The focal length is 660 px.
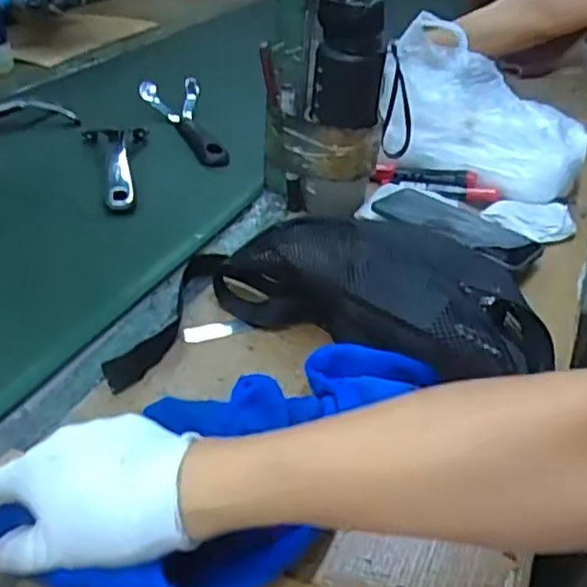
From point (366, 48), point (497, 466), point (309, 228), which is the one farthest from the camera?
point (366, 48)

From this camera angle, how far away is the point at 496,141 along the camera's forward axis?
757 mm

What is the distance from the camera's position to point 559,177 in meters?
0.76

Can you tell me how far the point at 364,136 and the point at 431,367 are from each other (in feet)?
0.95

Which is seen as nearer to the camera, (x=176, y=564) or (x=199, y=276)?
(x=176, y=564)

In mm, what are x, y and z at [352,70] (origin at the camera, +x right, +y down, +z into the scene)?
(57, -217, 643)

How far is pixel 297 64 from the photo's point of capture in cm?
67.7

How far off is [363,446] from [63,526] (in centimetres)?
15.3

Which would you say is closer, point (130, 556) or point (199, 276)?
point (130, 556)

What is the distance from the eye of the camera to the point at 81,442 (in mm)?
341

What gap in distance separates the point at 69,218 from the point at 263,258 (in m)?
0.28

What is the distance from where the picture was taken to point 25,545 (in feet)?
1.07

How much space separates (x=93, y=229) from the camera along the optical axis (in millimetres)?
716

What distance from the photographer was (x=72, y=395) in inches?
19.05

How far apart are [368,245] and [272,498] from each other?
27.1cm

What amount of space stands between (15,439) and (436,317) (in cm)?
30.7

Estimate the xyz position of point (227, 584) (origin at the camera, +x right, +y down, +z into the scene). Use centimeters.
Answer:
(-3.2, 14.2, 32.1)

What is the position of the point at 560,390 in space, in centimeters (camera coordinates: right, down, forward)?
(12.3, 4.5, 31.3)

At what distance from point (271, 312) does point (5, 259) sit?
0.30m

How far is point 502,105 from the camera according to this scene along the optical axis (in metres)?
0.75

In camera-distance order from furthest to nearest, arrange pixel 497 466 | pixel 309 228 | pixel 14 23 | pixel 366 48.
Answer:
pixel 14 23 > pixel 366 48 > pixel 309 228 > pixel 497 466

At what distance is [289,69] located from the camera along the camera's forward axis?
678 millimetres
